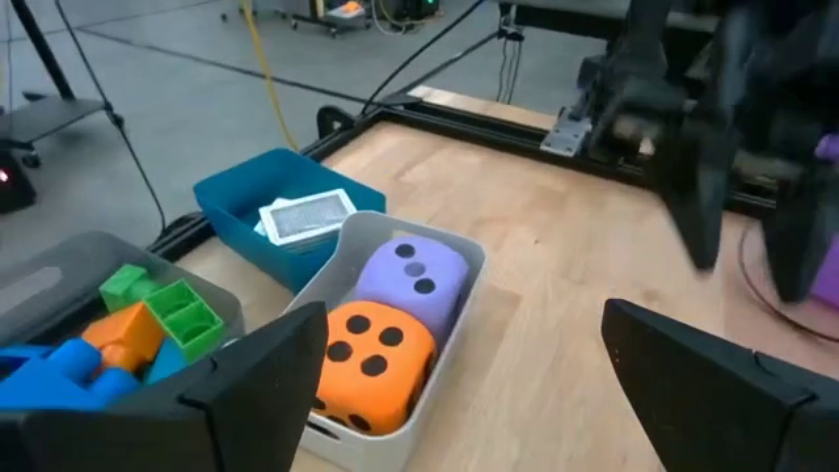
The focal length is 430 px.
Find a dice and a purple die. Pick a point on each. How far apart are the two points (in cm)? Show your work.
Dice: pixel (380, 345), depth ≈ 28.3 cm
Purple die: pixel (412, 279), depth ≈ 33.1 cm
Gap in the image plane ≈ 4.4 cm
Depth gap = 33.1 − 28.3 = 4.8 cm
Total distance = √(gap in the image plane² + depth gap²) = √(4.4² + 4.8²) = 6.5 cm
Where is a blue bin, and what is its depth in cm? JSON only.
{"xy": [281, 175], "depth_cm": 53.5}
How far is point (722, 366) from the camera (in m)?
0.07
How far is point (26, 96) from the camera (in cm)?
259.4
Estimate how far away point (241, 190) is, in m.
0.50
